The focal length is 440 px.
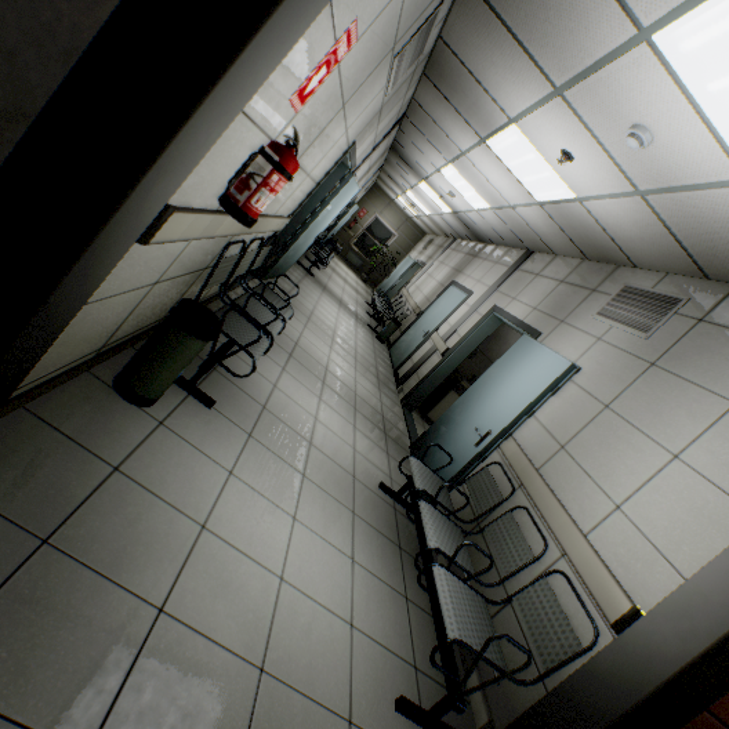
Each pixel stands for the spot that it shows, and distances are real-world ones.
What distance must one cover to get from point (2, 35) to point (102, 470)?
5.47ft

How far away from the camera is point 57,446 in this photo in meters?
2.08

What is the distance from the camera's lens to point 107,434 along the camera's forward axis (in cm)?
233

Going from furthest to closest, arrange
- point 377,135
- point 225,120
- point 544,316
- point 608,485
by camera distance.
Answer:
point 377,135 > point 544,316 > point 608,485 > point 225,120

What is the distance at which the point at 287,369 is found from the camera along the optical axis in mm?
4770

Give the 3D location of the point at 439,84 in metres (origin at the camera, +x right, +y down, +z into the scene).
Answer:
(0.82, -3.03, 4.62)

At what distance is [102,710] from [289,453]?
2.04 metres

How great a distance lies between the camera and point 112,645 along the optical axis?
1632 millimetres

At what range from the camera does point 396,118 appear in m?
6.19

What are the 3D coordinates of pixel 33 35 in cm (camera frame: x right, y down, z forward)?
(-90, -90, 124)

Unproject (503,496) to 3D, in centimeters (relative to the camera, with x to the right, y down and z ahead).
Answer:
(121, 113, 378)

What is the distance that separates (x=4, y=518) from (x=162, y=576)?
611mm

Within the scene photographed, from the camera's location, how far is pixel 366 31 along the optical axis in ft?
6.82

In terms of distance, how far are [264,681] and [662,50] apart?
3.46 m

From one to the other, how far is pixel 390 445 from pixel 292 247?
128 inches

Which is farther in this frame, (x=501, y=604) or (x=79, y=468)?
(x=501, y=604)

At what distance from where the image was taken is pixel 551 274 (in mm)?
5999

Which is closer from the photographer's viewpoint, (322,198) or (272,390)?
(272,390)

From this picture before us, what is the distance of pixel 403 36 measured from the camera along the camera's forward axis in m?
2.78

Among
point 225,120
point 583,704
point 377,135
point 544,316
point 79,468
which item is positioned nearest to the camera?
point 225,120

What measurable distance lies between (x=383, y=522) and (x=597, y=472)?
1715 millimetres

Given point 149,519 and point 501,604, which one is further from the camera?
point 501,604

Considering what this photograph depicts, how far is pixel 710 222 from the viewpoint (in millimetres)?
2845
